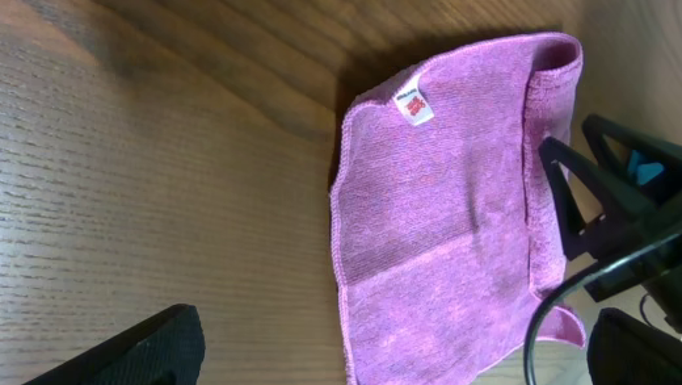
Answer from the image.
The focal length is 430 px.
forward gap from the jaw tips along the approach axis to the cloth at (450, 262) (mm): 187
L/R offset from the fingertips to the cloth at (450, 262) (mm; count right as positive): 44
